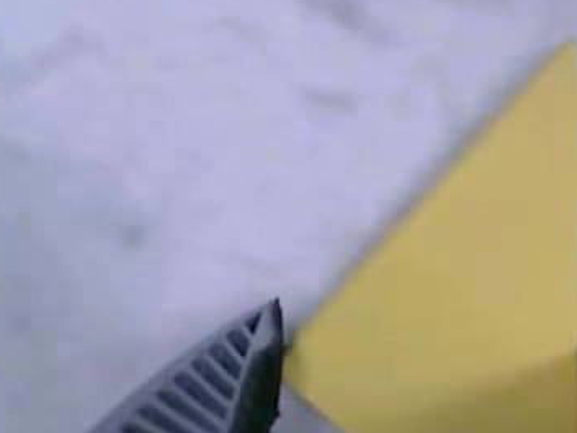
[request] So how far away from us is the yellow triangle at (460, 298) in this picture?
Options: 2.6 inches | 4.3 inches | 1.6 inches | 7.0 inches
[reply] 4.3 inches
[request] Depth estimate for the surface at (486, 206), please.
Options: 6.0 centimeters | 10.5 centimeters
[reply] 10.5 centimeters
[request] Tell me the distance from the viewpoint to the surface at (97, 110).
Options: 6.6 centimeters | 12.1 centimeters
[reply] 12.1 centimeters
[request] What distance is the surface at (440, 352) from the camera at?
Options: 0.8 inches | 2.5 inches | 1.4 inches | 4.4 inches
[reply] 4.4 inches
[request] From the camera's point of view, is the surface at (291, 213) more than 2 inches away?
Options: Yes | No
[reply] Yes
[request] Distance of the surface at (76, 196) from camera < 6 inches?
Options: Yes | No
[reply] Yes
